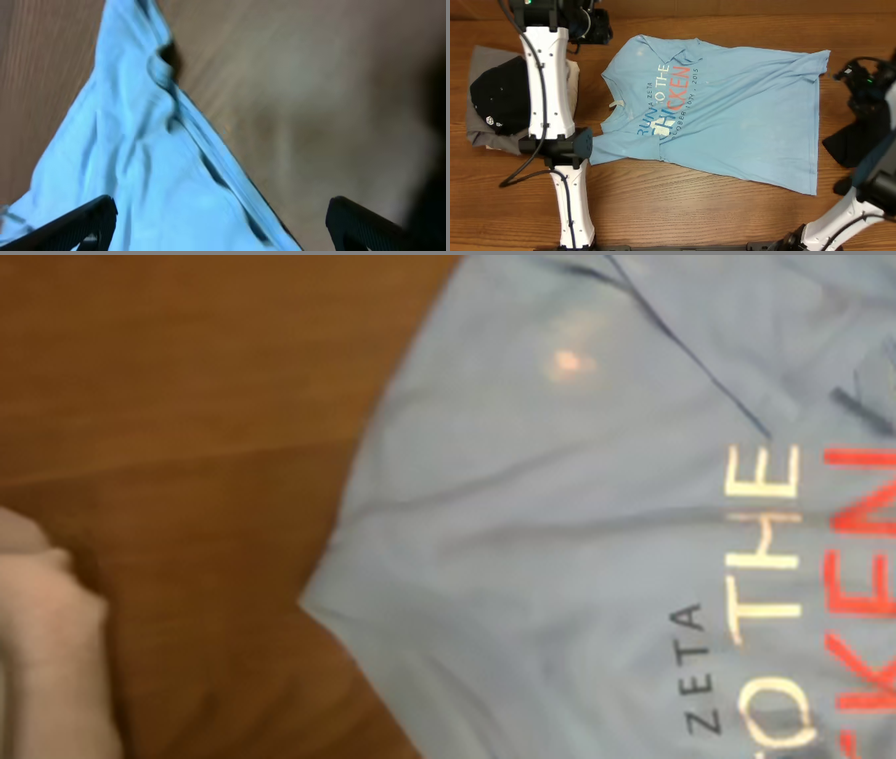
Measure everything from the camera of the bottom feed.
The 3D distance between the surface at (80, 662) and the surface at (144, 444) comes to 8.8 cm.
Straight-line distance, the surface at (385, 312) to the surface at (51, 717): 19.4 cm.
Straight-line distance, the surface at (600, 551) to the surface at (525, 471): 4.6 cm.
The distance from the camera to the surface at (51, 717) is 31.9 cm.
